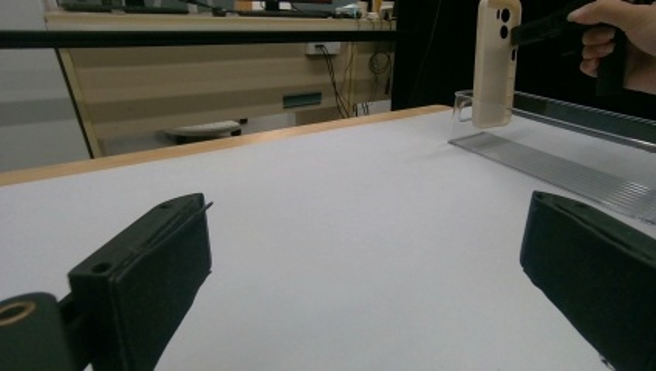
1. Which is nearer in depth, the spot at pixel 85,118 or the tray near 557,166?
tray near 557,166
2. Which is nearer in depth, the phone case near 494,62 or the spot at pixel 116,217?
spot at pixel 116,217
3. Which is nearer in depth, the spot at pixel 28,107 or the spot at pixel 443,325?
spot at pixel 443,325
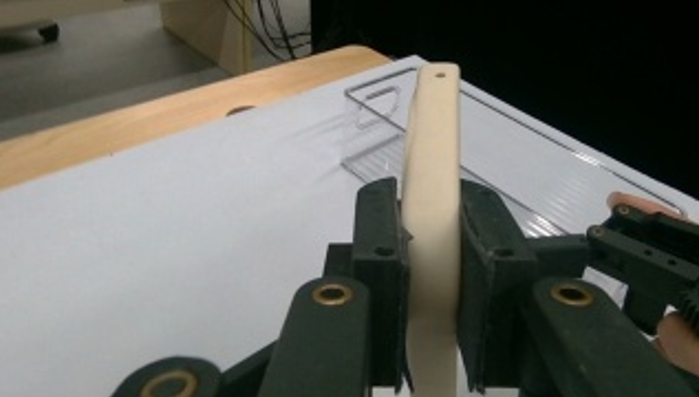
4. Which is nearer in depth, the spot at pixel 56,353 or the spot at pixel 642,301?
spot at pixel 642,301
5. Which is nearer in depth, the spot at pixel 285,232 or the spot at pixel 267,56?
spot at pixel 285,232
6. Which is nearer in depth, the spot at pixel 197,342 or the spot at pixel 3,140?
spot at pixel 197,342
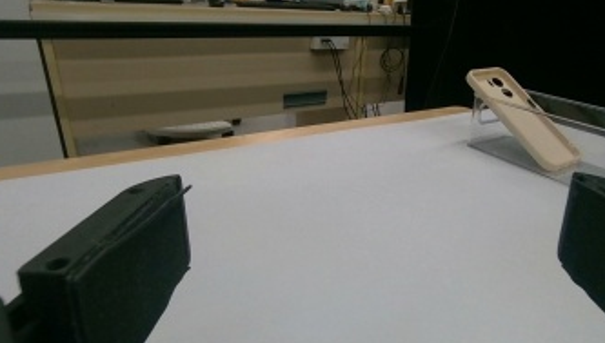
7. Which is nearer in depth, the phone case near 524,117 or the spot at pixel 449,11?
phone case near 524,117
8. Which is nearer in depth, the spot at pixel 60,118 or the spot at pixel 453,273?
spot at pixel 453,273
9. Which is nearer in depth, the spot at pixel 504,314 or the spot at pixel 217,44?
spot at pixel 504,314
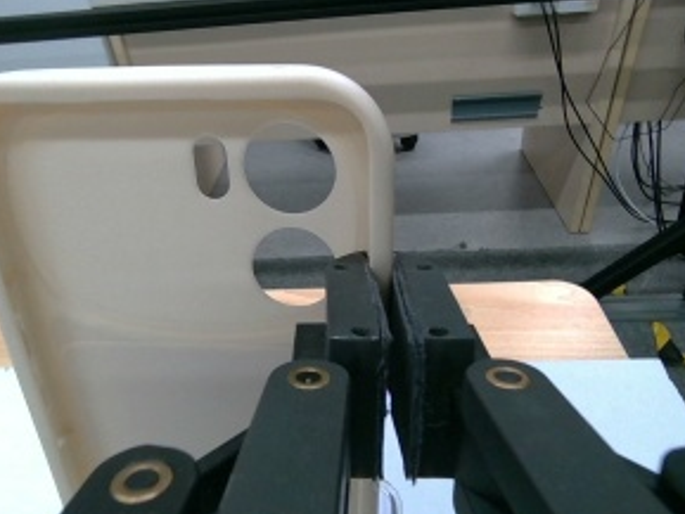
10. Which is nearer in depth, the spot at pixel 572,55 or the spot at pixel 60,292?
spot at pixel 60,292
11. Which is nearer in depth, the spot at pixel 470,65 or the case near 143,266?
case near 143,266
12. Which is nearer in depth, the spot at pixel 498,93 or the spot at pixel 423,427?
spot at pixel 423,427
